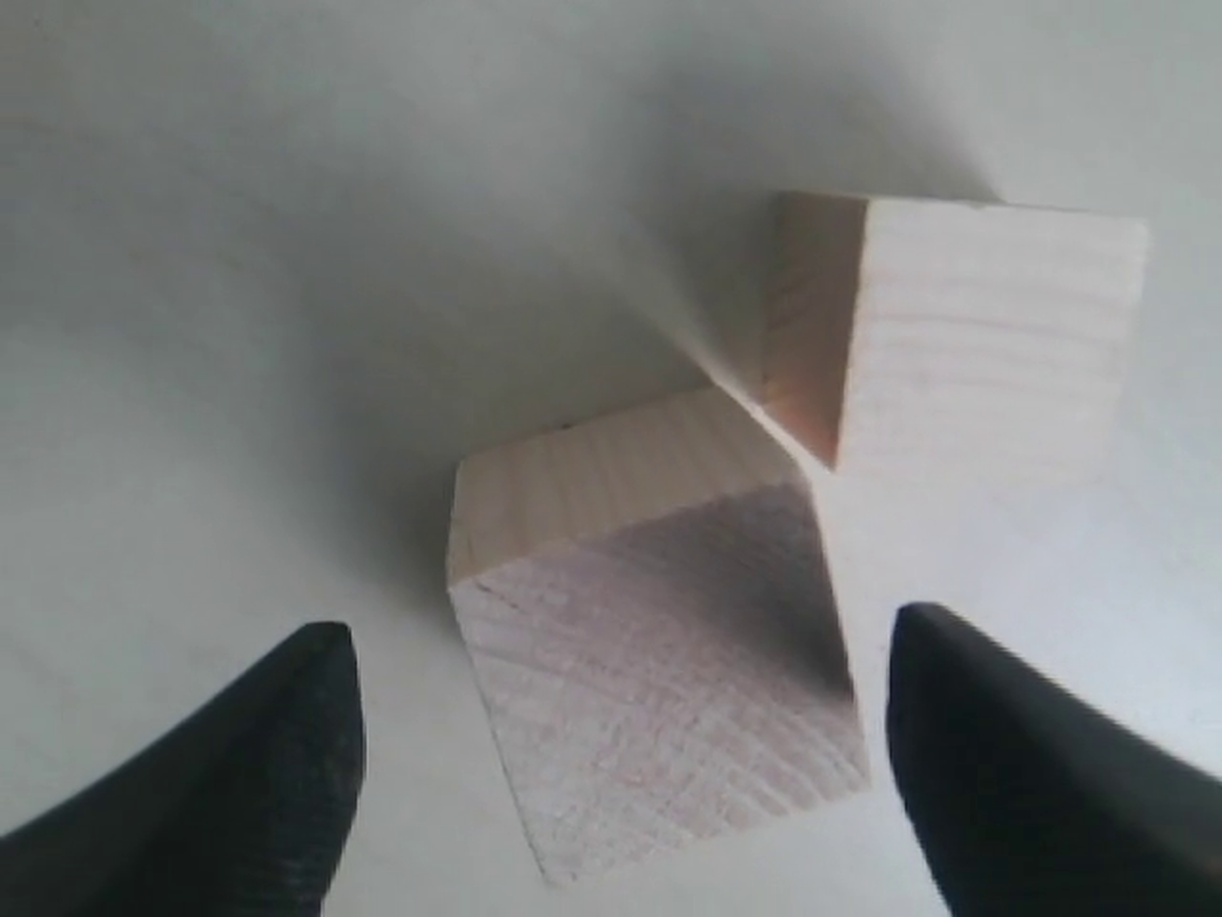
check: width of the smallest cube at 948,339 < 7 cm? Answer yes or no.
yes
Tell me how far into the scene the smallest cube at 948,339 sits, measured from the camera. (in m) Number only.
0.125
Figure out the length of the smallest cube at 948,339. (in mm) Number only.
54
